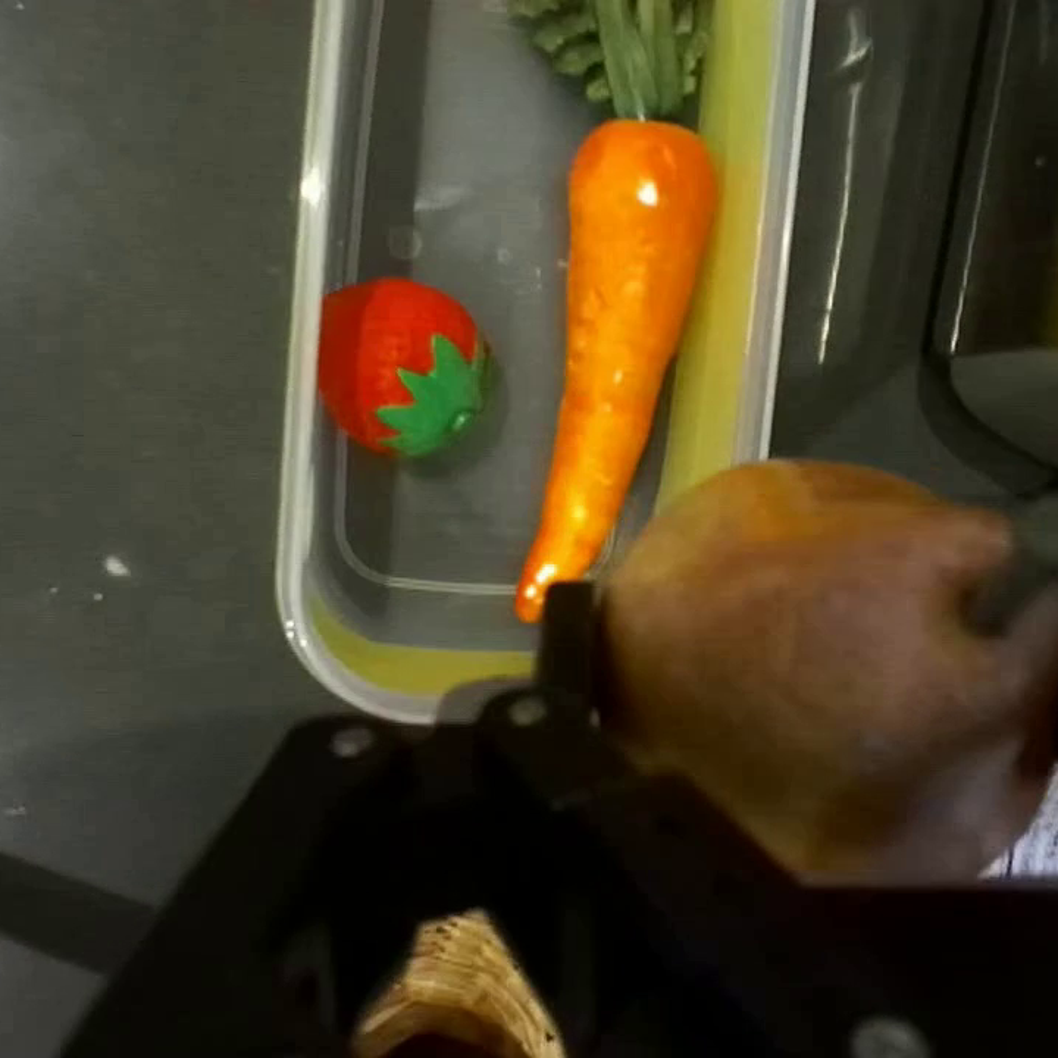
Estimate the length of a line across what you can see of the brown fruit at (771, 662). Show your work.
True size ≈ 5.7 cm
Edges: (605, 634), (1055, 712)
Apparent size = sqrt((1055 - 605)^2 + (712 - 634)^2) = 457 px
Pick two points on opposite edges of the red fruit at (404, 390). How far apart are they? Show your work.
True size ≈ 4.4 cm
Edges: (404, 279), (404, 459)
Apparent size = 459 - 279 = 180 px
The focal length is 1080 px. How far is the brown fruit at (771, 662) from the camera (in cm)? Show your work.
Depth = focal length * true size / apparent size = 1080 * 5.7 / 457 = 13.5 cm
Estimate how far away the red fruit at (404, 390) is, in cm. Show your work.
Depth = focal length * true size / apparent size = 1080 * 4.4 / 180 = 26.4 cm
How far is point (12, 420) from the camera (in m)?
0.274
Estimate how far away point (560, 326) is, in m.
0.314
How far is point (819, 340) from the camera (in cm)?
34.4
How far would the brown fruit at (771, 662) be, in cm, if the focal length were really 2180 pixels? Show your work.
Depth = focal length * true size / apparent size = 2180 * 5.7 / 457 = 27.2 cm
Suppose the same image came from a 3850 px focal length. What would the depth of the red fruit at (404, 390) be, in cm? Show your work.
Depth = focal length * true size / apparent size = 3850 * 4.4 / 180 = 94.1 cm
